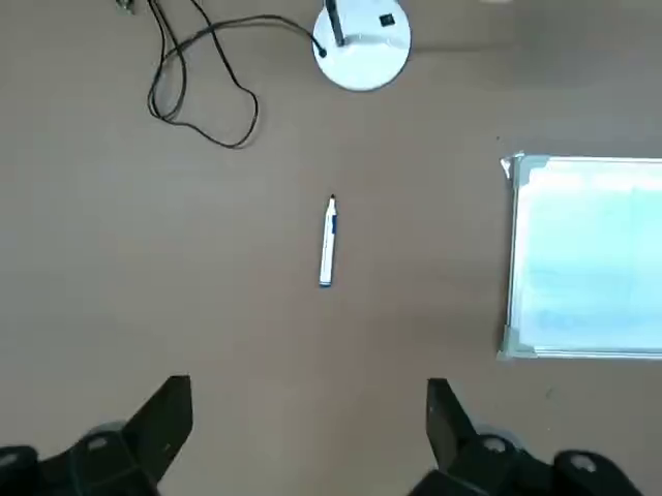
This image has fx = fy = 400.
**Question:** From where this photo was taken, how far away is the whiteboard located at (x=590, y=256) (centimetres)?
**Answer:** ~58.1cm

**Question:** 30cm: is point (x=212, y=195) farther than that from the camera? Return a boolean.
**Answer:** true

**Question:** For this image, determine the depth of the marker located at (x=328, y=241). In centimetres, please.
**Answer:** ~59.4cm

